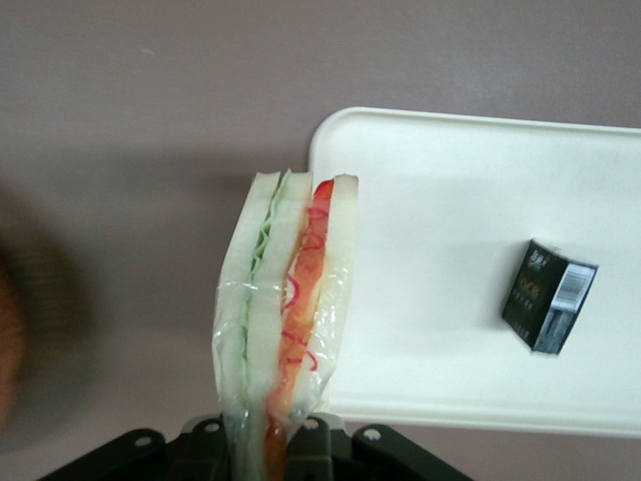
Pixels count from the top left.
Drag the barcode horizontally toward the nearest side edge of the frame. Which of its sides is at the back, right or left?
left
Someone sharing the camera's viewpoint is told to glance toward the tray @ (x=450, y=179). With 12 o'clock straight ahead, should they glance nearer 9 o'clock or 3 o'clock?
3 o'clock
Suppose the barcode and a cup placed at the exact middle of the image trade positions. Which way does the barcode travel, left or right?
left
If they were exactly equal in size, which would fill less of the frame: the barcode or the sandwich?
the barcode
